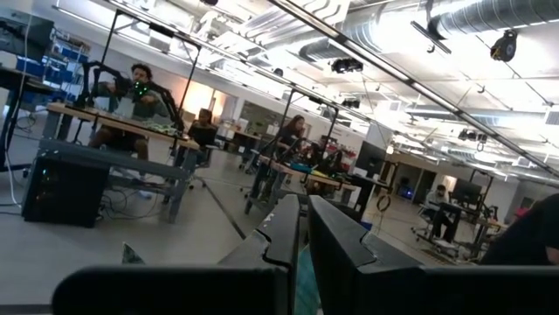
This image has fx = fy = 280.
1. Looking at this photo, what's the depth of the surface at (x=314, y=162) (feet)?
14.9 ft
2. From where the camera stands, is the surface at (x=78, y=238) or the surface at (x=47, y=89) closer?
the surface at (x=78, y=238)
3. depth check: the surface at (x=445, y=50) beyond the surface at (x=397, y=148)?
nope
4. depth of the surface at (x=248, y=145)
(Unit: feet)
17.4 ft
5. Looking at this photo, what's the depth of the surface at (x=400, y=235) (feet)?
16.8 ft
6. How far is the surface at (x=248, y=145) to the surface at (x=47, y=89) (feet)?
9.9 ft
